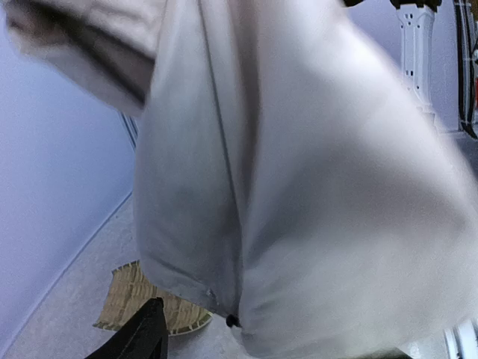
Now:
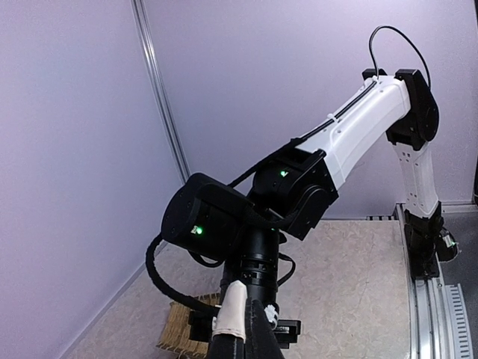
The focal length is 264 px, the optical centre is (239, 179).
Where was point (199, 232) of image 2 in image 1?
moved
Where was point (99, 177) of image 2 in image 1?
[31, 135]
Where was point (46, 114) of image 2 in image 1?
out of view
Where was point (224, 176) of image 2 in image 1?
hidden
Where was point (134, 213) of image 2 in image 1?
[74, 177]
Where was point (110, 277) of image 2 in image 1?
[51, 252]
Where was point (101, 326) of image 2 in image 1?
[42, 311]
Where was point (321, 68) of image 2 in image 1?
out of view
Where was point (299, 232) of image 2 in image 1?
moved
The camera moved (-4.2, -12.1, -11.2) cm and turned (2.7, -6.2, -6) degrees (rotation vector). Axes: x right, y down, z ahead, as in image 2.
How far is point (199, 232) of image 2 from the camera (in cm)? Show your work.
In image 1: it moved, so can't triangulate
Depth by eye ≈ 21.6 cm
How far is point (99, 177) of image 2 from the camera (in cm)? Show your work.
In image 1: (31, 135)
Lens distortion: too large to triangulate
Depth by eye ≈ 63.9 cm
